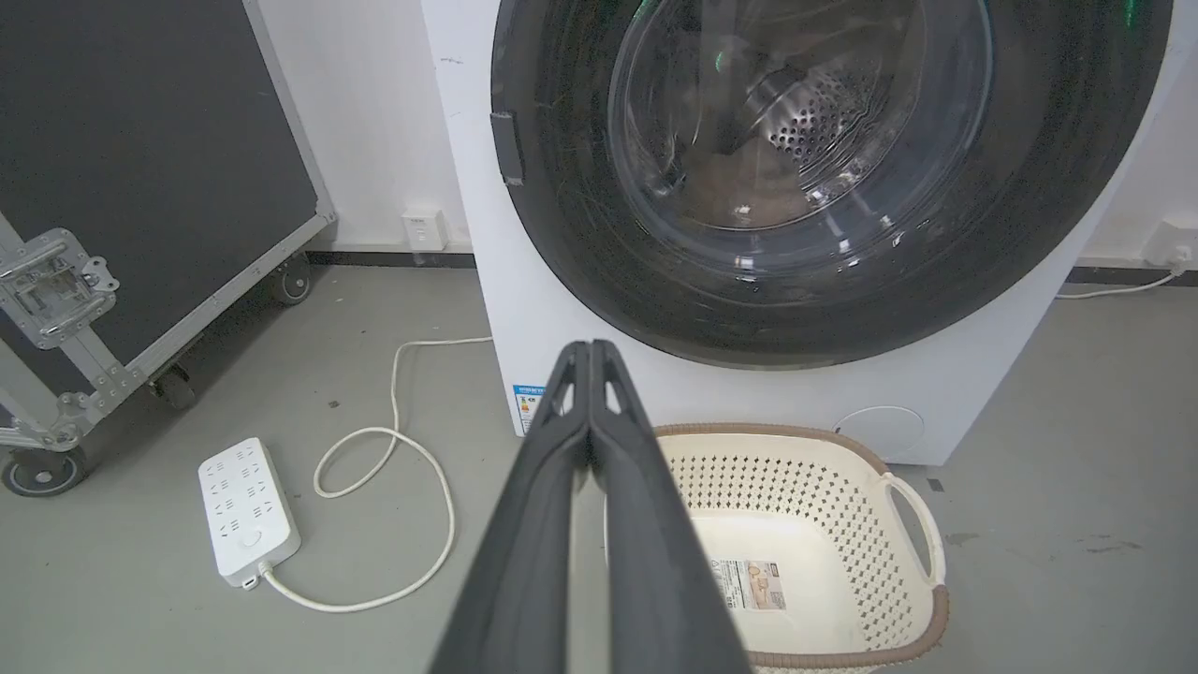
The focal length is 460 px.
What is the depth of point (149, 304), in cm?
71.3
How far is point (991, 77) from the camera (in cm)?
33.6
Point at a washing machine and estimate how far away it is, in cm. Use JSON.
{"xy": [788, 183], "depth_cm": 45.8}
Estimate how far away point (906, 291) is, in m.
0.418
